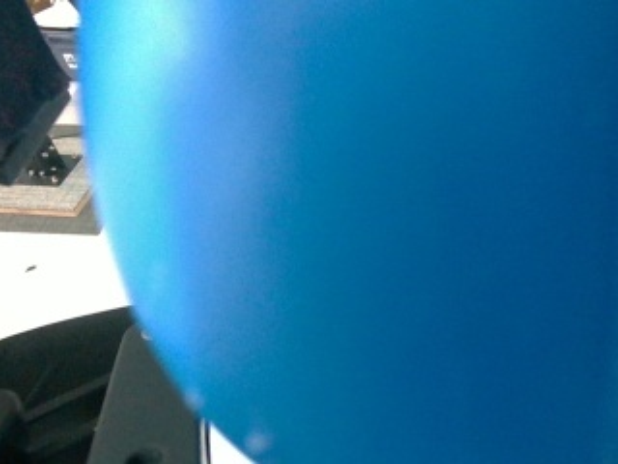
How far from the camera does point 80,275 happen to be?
1.506 metres

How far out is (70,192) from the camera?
1854mm

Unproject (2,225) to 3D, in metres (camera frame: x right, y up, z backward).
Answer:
(-1.215, 0.027, -1.730)

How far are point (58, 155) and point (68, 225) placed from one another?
0.476 meters

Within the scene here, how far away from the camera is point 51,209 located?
5.827 ft

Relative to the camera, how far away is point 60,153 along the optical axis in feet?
6.782

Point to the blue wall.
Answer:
[425, 232]

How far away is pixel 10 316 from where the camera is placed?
1.398 meters

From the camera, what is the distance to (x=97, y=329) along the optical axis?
0.413 meters

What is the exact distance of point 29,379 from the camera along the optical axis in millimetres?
380

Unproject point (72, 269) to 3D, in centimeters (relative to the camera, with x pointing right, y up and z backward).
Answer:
(-83.5, -13.4, -152.9)

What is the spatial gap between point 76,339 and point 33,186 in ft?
5.934

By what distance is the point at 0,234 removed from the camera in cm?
168.6
